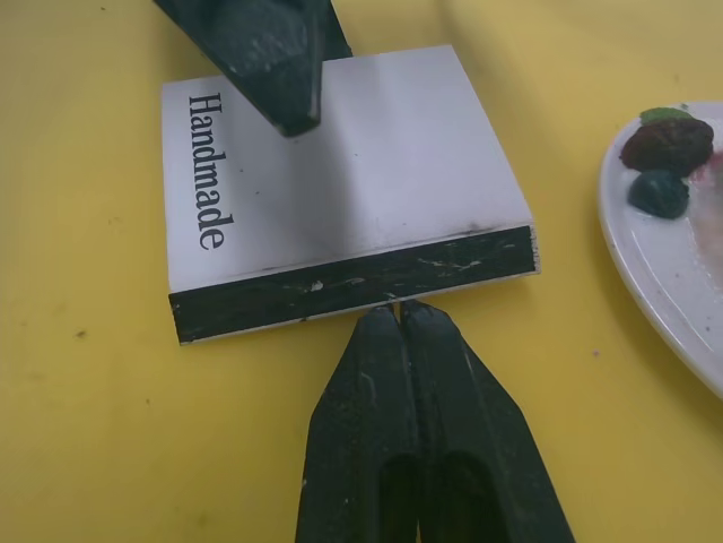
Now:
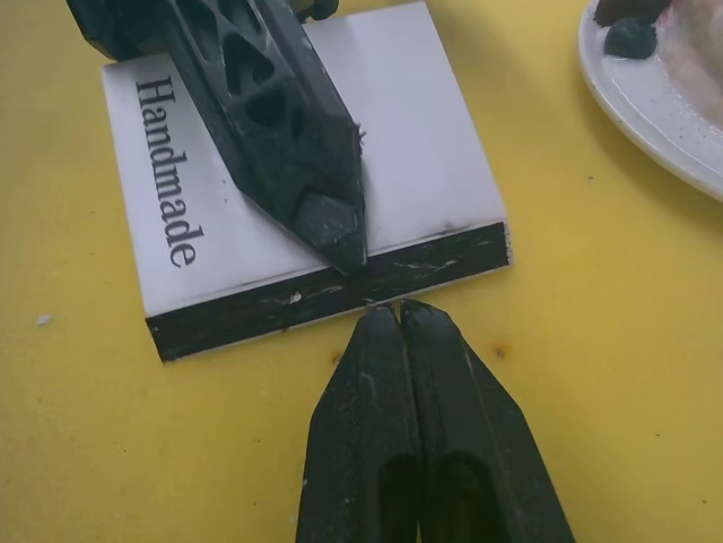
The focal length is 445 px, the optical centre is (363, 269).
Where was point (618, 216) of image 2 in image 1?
[622, 408]
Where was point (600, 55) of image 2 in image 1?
[622, 203]
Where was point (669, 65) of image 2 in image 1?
[700, 233]
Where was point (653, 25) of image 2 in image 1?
[686, 182]
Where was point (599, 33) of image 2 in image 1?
[624, 174]
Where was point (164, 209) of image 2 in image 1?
moved
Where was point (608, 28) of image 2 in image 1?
[635, 174]
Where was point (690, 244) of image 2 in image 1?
[705, 459]
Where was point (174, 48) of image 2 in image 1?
moved
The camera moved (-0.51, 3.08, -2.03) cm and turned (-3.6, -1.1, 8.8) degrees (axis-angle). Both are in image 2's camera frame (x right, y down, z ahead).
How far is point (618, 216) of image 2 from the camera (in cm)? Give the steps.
Match in image 1: (622, 408)
Lens distortion: small
Without the rotation = (622, 408) rotated by (3.6, 1.1, -8.8) degrees = (646, 338)
Disparity in y = 338 - 216 = 122 px
Pixels from centre = 338 - 269 = 69 px
Depth = (focal length * move down - pixels from centre * move ahead) / disparity = (445 * 3.08 - 69 * (-2.03)) / 122 = (1370.6 - (-140.07)) / 122 = 1510.67 / 122 = 12.4 cm
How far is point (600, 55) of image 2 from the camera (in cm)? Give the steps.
Match in image 1: (622, 203)
Lens distortion: small
Without the rotation = (622, 203) rotated by (3.6, 1.1, -8.8) degrees = (622, 133)
Disparity in y = 133 - 55 = 78 px
Pixels from centre = 133 - 269 = -136 px
Depth = (focal length * move down - pixels from centre * move ahead) / disparity = (445 * 3.08 - (-136) * (-2.03)) / 78 = (1370.6 - 276.08) / 78 = 1094.52 / 78 = 14.0 cm
